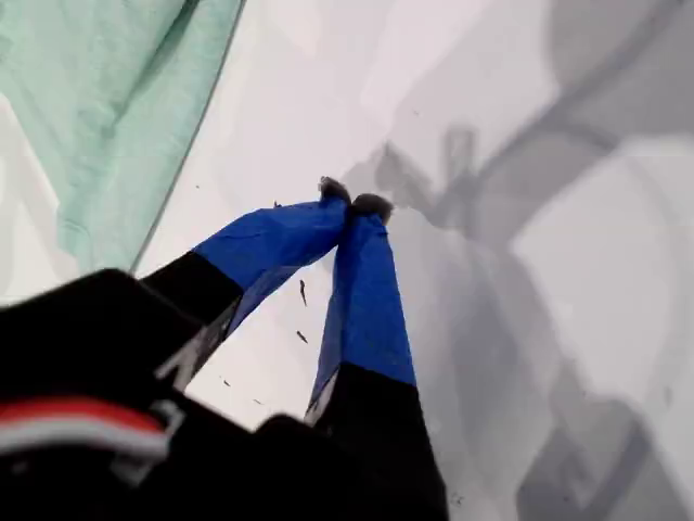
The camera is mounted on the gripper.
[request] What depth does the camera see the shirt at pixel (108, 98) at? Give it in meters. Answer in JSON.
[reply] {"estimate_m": 0.262}
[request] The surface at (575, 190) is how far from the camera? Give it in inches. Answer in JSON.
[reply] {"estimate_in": 6.2}
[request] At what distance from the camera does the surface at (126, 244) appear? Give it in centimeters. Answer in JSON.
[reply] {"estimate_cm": 30.4}
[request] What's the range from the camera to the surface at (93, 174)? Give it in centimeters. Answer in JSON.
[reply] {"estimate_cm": 30.0}
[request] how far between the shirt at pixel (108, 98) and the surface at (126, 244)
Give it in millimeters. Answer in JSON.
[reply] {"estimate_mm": 82}
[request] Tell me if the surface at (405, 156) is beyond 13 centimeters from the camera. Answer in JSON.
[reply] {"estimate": true}
